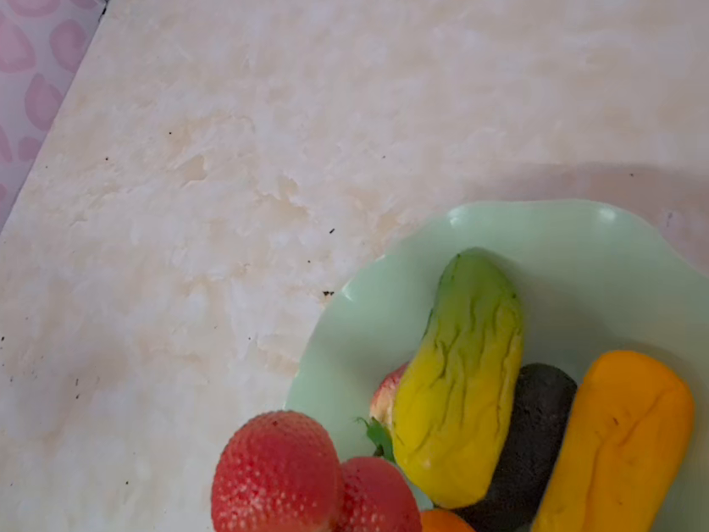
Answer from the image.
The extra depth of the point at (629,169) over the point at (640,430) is 9.9 cm.
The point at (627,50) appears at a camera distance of 36.3 cm.
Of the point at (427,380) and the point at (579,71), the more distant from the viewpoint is the point at (579,71).
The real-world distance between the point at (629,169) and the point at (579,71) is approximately 7.5 cm.
